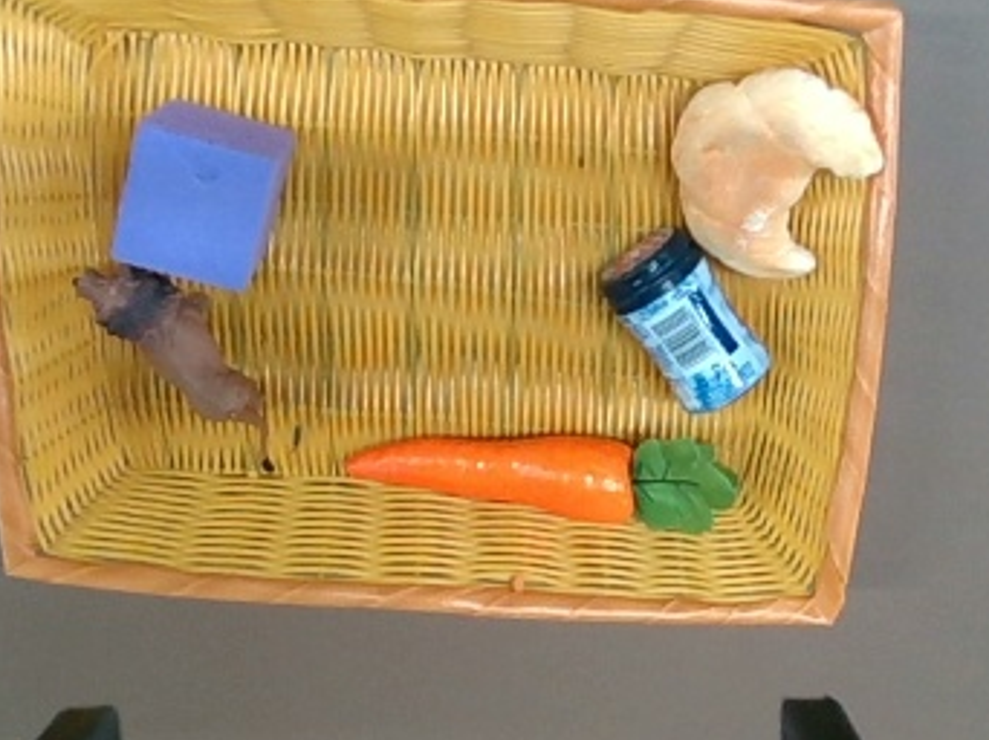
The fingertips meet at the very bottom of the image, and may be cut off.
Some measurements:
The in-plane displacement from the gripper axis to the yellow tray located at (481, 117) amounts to 0.9 cm left and 10.8 cm up.
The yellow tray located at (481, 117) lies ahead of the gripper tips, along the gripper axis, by 37.6 cm.
